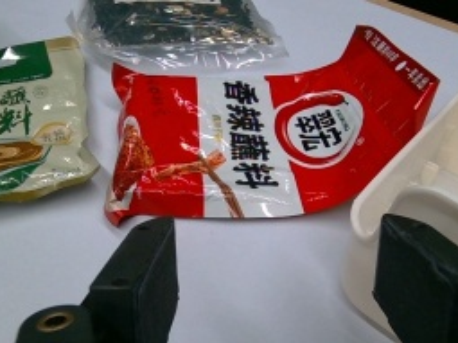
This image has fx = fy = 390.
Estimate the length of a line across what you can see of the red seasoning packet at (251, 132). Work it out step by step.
Real size ≈ 17.5 cm
Edges: (119, 153), (429, 105)
Apparent size = √((429 − 119)² + (153 − 105)²) = 314 px
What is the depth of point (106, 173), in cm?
25.2
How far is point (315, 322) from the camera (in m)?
0.19
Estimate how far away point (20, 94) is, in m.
0.29
